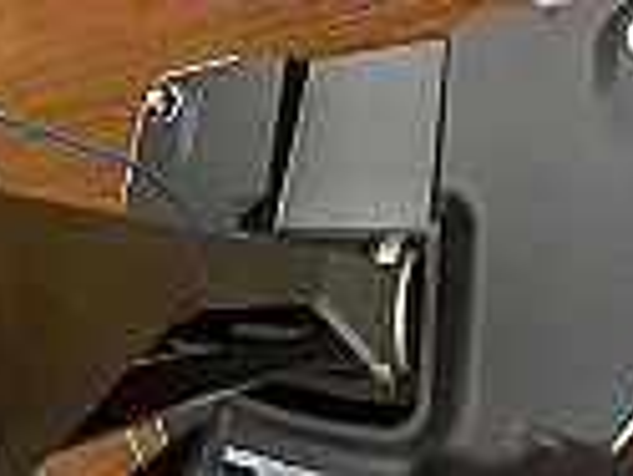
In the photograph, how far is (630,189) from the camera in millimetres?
372

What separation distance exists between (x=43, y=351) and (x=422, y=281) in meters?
0.302

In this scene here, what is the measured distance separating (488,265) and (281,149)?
265 millimetres

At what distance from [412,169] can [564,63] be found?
0.161 m

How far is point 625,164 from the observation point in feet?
1.235

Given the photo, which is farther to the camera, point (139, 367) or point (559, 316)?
point (559, 316)

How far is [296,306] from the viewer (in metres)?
0.298

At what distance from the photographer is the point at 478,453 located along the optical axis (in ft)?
1.198

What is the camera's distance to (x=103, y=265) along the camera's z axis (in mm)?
135

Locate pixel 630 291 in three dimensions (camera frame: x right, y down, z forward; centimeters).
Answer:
(24.2, 4.1, 35.8)

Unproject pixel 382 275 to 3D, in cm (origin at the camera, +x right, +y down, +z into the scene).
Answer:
(4.7, 2.7, 32.8)

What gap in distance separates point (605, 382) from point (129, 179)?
560 mm

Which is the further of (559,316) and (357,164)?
(357,164)

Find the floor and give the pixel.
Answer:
(37, 58)

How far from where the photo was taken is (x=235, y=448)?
1.495ft

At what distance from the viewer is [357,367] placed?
35.6cm

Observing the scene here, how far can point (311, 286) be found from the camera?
0.265 meters
